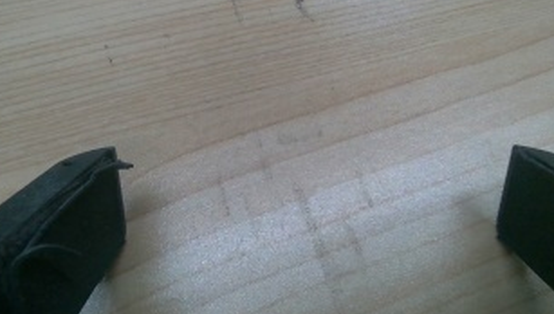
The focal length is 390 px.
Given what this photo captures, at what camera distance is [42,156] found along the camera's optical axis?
10.5 cm

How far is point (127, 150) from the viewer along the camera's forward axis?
4.16 inches

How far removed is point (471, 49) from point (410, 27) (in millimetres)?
20

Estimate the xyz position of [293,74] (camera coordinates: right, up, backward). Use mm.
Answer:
(5, 25, -116)

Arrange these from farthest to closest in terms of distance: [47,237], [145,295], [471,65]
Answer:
[471,65] → [145,295] → [47,237]

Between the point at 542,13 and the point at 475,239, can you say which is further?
the point at 542,13

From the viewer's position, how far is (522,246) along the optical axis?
0.083 meters

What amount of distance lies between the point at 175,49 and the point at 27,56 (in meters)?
0.046

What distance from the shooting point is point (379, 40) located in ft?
0.399

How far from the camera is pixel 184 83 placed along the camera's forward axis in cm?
11.4

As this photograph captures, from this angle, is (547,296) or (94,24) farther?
(94,24)

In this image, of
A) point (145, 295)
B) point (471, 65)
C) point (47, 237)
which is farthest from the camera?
point (471, 65)

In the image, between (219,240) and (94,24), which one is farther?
(94,24)

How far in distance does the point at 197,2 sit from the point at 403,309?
108 mm

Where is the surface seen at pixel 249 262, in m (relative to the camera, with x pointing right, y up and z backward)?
(-0.007, -0.025, -0.095)

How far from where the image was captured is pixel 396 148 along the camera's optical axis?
0.351 feet

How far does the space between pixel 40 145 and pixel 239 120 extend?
5.5 cm

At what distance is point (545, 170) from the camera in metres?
0.075

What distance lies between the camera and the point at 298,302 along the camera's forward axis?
9.1 centimetres

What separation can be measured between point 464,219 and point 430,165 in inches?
0.62

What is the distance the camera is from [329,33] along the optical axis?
0.123 m

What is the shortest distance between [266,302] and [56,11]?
11.3cm

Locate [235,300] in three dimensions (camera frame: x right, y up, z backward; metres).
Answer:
(-0.010, -0.033, -0.091)
